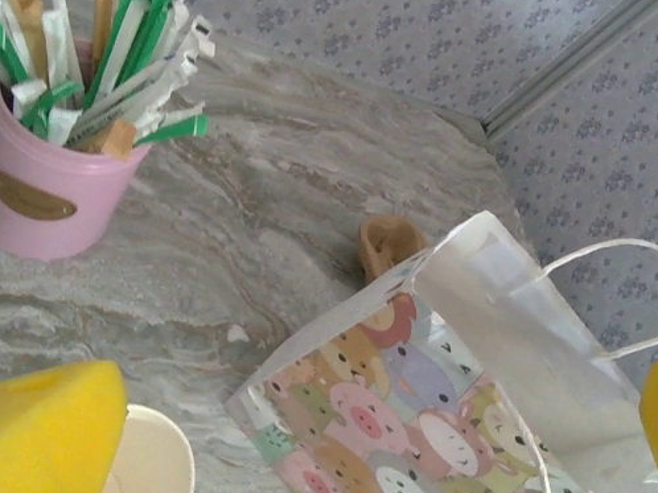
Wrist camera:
If the goal is to get the pink cup farther from the photo's vertical midline, should I tap its left or right side? Format: JSON
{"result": "right"}
If the robot turns its camera a little to the left, does the pink cup move toward the middle of the view? Format: JSON
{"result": "yes"}
